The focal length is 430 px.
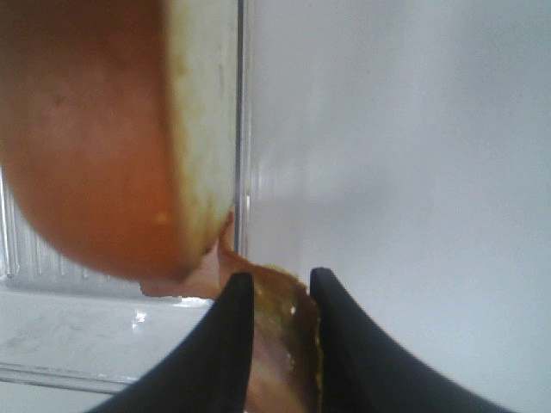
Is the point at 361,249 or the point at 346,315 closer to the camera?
the point at 346,315

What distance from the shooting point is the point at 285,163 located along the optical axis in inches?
7.26

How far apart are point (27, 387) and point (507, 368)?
0.229 meters

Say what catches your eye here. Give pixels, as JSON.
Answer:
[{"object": "bacon strip", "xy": [284, 345]}]

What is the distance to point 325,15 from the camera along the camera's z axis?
0.172m

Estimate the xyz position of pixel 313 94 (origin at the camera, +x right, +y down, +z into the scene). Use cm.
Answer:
(1.6, -4.0, 17.8)

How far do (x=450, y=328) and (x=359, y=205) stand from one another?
0.067 m

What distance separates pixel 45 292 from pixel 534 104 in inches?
9.03

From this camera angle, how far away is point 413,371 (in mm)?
71

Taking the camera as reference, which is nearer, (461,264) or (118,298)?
(461,264)

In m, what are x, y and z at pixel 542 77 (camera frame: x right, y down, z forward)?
(0.103, -0.044, 0.167)

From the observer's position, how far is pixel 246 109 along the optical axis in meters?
0.182

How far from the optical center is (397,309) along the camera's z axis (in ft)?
0.624

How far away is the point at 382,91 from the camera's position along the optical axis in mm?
175

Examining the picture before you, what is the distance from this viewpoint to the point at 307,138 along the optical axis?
181mm

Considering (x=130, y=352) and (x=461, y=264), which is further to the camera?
(x=130, y=352)

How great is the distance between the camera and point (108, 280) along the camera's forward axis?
0.661ft

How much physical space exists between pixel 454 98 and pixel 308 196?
70 mm
